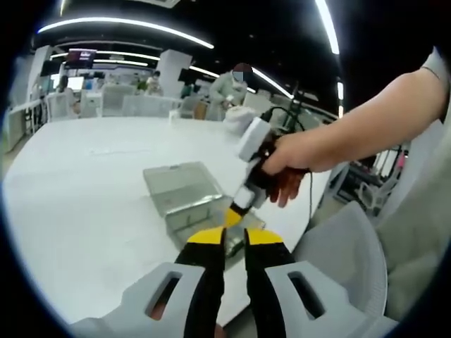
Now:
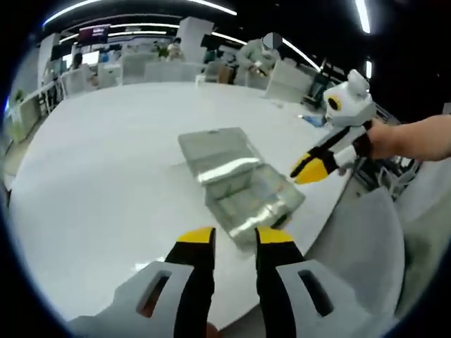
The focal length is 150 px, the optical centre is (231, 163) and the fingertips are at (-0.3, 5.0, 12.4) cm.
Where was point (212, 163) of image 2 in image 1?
[173, 195]
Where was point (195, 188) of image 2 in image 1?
[157, 219]
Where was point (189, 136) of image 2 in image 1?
[153, 170]
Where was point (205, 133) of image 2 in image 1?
[167, 168]
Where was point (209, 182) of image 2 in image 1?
[169, 212]
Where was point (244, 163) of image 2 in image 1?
[205, 195]
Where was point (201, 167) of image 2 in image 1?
[163, 200]
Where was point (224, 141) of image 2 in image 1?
[185, 175]
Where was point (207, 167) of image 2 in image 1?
[169, 199]
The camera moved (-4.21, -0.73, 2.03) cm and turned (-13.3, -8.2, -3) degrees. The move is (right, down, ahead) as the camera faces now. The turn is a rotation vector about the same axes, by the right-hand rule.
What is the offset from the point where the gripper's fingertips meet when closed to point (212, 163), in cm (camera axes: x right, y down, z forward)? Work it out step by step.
In image 1: (173, 195)
Lens distortion: too large to triangulate
Estimated depth ≈ 28.6 cm
Right of the camera = (x - centre x) · depth / focal length = (212 - 231) · 28.6 / 150 = -3.6 cm
Down from the camera = (y - centre y) · depth / focal length = (163 - 163) · 28.6 / 150 = 0.0 cm
From the fingertips = (right, down, depth) - fingertips = (-3.6, 0.0, 28.6) - (-0.3, 5.0, 12.4) = (-3.3, -5.0, 16.2) cm
Is that point where the fingertips would close? no
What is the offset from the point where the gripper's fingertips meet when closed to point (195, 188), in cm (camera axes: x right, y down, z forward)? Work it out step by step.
In image 1: (157, 219)
Lens distortion: too large to triangulate
Estimated depth ≈ 28.4 cm
Right of the camera ≈ -7.1 cm
Down from the camera ≈ 4.9 cm
From the fingertips = (right, down, depth) - fingertips = (-7.1, 4.9, 28.4) - (-0.3, 5.0, 12.4) = (-6.8, -0.1, 16.0) cm
Is that point where the fingertips would close? no
